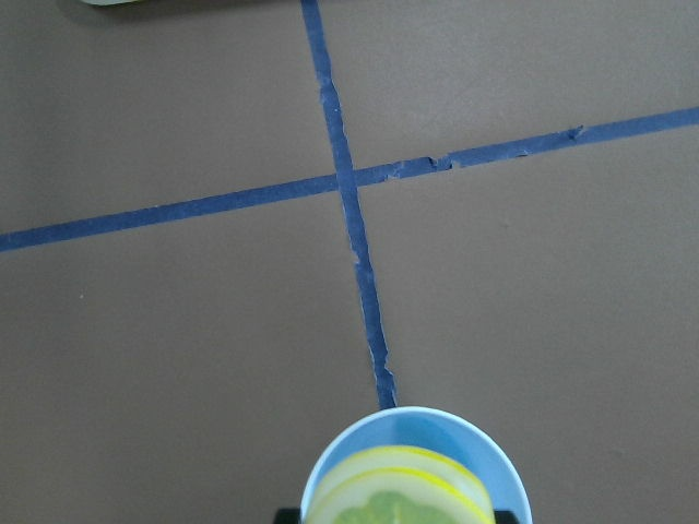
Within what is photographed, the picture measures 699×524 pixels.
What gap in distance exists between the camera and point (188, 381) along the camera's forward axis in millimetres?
261

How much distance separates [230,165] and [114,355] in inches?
4.69

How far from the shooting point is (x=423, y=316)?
265 millimetres

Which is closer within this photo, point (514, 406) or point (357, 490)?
point (357, 490)

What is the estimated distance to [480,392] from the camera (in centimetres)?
25.7

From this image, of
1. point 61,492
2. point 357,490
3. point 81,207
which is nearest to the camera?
point 357,490

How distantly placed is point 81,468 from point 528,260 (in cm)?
25.4

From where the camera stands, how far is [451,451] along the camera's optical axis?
19.8 centimetres

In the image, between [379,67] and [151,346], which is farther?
[379,67]

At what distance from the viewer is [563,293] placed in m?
0.265

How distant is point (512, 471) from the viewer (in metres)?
0.186

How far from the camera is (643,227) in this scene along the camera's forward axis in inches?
10.67

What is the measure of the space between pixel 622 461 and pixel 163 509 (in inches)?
8.98

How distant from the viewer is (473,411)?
0.255 m

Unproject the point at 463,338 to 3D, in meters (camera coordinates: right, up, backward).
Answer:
(0.058, -0.041, -0.262)

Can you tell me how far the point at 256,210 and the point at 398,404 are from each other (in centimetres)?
12.8

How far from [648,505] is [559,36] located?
0.256 meters

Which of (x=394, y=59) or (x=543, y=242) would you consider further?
(x=394, y=59)

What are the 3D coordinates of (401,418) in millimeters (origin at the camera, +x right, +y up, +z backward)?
(20, -62, -197)

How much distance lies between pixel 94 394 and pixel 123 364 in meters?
0.021

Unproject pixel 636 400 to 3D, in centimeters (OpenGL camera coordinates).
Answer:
(14.4, -7.1, -25.4)

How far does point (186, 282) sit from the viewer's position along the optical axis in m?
0.271

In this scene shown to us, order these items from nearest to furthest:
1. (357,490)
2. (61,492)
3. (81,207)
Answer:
(357,490) < (61,492) < (81,207)
